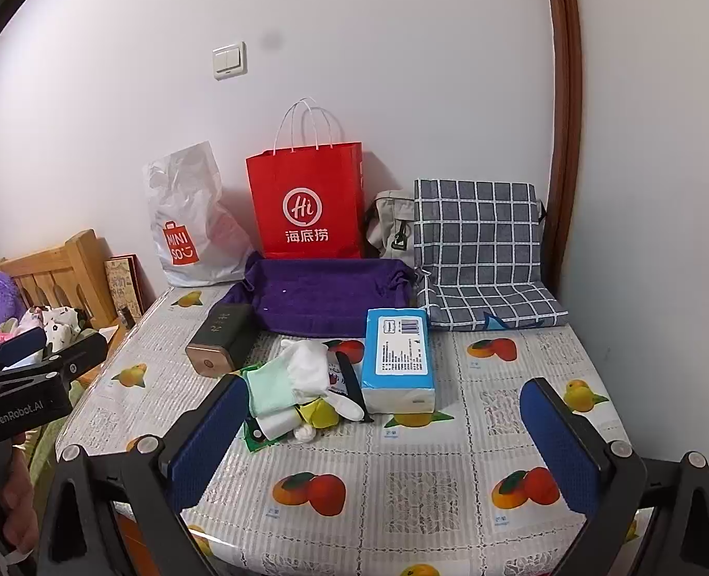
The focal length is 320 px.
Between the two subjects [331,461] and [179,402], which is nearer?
[331,461]

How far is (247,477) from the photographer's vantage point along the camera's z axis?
0.32m

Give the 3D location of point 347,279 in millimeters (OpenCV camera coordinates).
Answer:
(-15, -18, 677)

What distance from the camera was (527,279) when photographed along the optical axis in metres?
0.59

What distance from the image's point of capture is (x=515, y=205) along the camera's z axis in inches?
22.67

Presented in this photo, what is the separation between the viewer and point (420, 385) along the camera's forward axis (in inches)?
14.23

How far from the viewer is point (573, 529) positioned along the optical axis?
0.677 feet

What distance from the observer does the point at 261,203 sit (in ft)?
2.16

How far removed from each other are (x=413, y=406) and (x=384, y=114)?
603 millimetres

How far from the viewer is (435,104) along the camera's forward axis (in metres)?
0.62

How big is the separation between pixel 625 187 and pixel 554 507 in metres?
0.56

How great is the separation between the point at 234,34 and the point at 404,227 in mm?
645

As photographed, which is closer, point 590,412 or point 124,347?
point 590,412

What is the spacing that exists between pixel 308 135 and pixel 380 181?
0.20 m

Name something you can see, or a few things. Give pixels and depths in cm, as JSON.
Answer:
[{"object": "blue tissue pack", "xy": [399, 362], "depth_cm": 39.3}]

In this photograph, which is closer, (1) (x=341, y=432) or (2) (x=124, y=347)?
(1) (x=341, y=432)

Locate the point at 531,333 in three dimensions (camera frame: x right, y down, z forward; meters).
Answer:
(0.304, 0.081, 0.488)

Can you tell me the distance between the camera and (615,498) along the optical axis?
0.04 m
